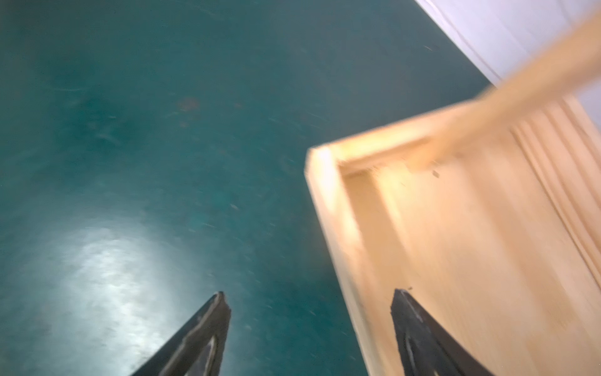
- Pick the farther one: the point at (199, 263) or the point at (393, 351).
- My answer is the point at (199, 263).
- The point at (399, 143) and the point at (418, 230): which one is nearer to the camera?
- The point at (399, 143) sits closer.
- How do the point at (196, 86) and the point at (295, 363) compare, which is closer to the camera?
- The point at (295, 363) is nearer the lens.
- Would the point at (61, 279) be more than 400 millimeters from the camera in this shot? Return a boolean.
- False
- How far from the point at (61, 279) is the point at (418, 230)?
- 302 millimeters or so.
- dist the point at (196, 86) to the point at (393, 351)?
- The distance is about 269 millimeters.
